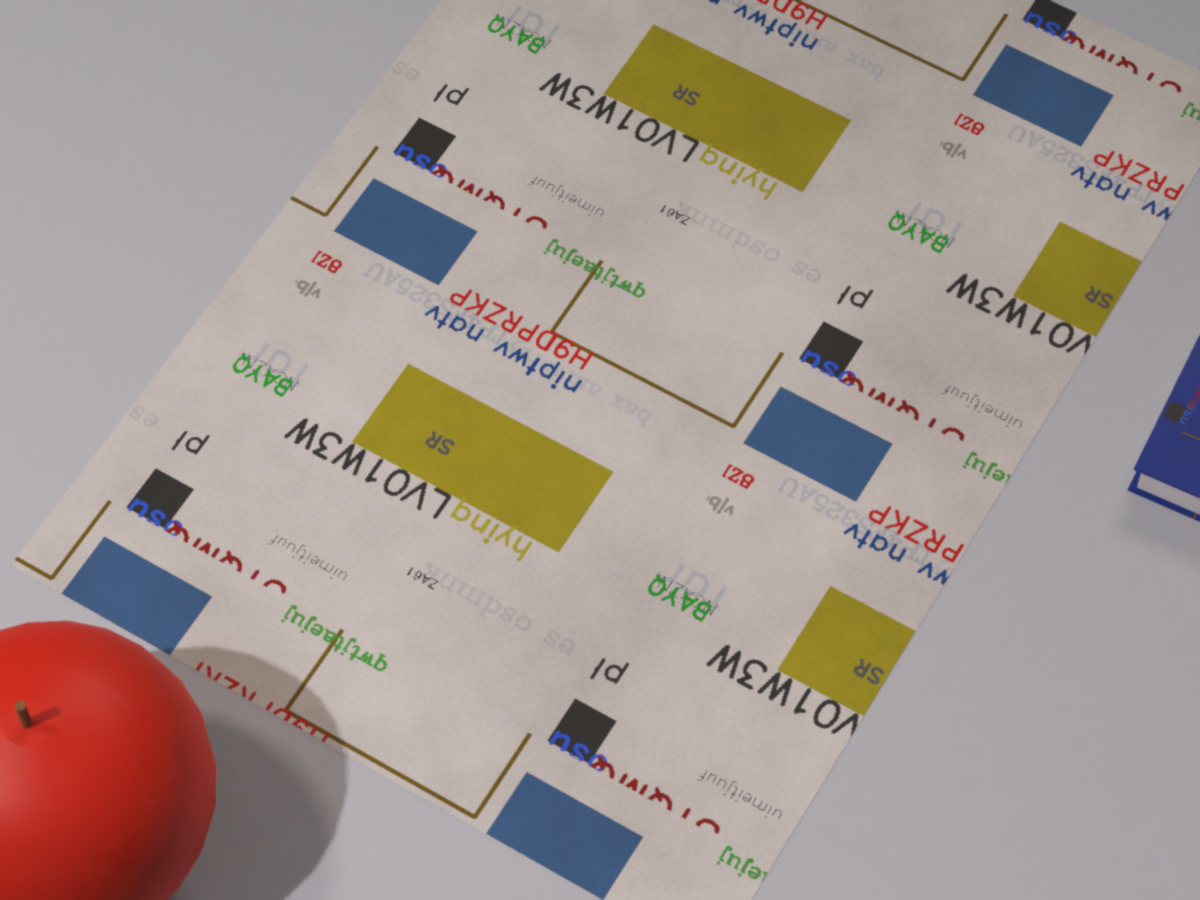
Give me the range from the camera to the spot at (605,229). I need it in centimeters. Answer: 89.9 centimeters
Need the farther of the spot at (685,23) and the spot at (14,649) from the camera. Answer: The spot at (685,23)
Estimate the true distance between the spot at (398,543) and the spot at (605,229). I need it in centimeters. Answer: 11.0 centimeters
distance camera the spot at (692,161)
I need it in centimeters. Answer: 91.0 centimeters
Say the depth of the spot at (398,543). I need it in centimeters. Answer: 85.4 centimeters
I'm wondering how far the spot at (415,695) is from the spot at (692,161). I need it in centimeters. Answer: 17.6 centimeters
